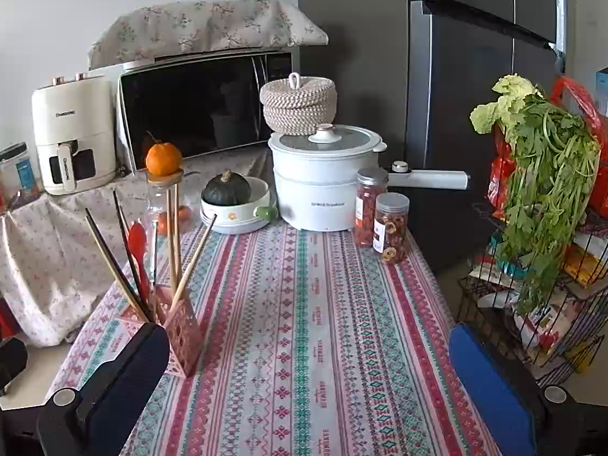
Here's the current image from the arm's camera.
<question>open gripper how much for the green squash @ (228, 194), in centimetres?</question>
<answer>9.7 cm</answer>
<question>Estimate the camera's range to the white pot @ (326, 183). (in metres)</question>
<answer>0.627 m</answer>
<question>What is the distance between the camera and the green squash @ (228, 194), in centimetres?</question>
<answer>67.7 cm</answer>
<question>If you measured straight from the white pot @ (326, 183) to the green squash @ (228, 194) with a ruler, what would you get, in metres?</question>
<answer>0.206 m</answer>
